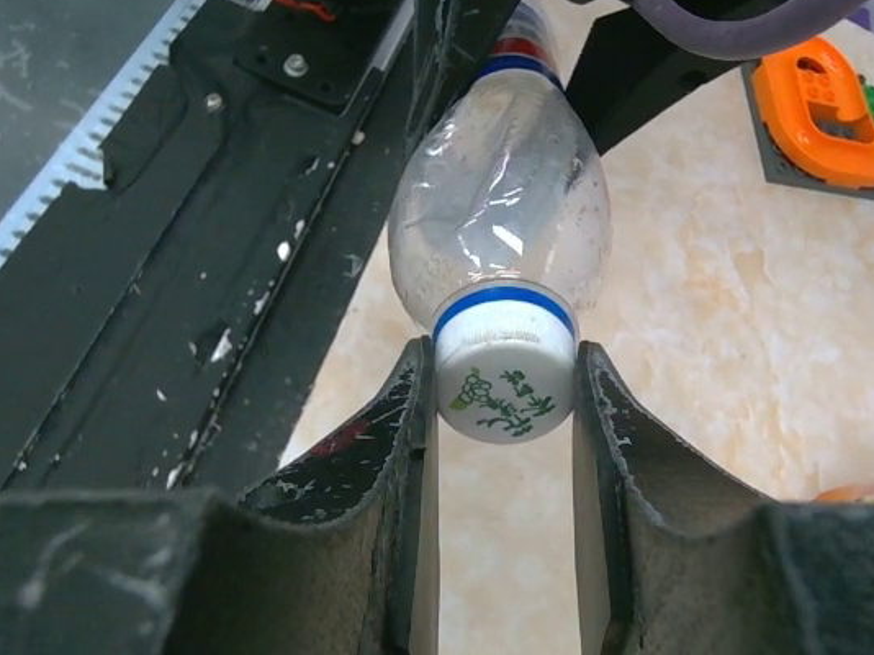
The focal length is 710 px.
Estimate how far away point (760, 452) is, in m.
0.436
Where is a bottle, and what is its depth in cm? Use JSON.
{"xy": [501, 202], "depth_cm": 16.4}
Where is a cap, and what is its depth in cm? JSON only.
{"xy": [506, 329], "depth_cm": 13.4}
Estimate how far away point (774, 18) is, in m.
0.114
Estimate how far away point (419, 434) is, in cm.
9.7
